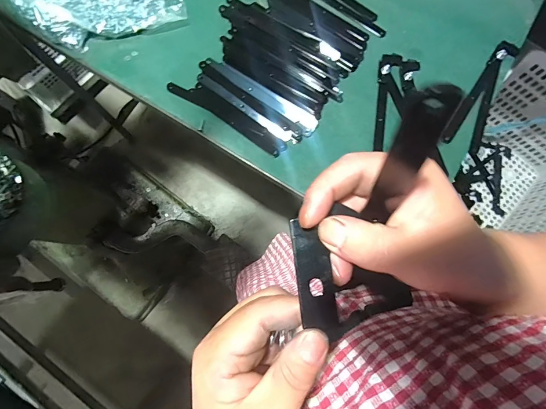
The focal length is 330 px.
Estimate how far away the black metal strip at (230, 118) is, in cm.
59.1
